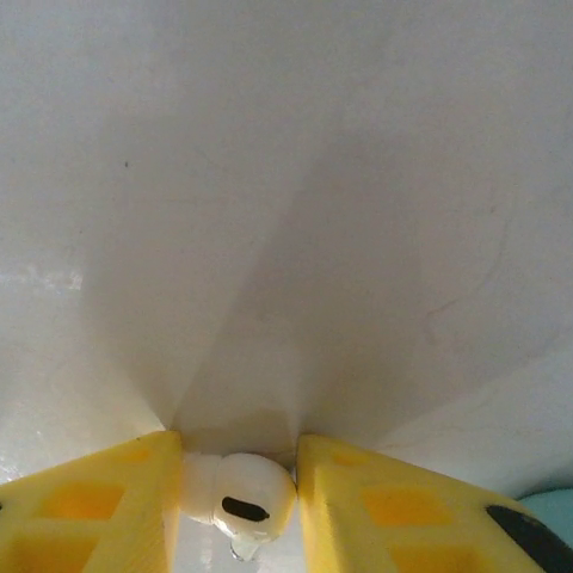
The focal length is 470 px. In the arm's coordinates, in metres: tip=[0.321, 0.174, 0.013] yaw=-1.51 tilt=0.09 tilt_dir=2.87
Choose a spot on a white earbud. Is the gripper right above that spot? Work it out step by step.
White earbud: pixel (242, 492)
Spot straight below the gripper: (240, 454)
Error right in the picture ≈ 0.001 m
Error up in the picture ≈ 0.000 m
Picture right, in the arm's axes = (cos(yaw), sin(yaw)) = (cos(-1.51), sin(-1.51)) = (0.061, -0.998)
Picture up, in the arm's axes = (-sin(yaw), cos(yaw)) = (0.998, 0.061)
Move = error right * picture right + error up * picture up = 0.001 * (0.061, -0.998) + 0.000 * (0.998, 0.061) = (0.000, -0.001) m
Goal = tip + move = (0.321, 0.174) + (0.000, -0.001) = (0.321, 0.173) m
Length of the move = sqrt(0.000^2 + (-0.001)^2) = 0.001 m
Lined up (within 0.02 m)? 0.001 < 0.02, so yes
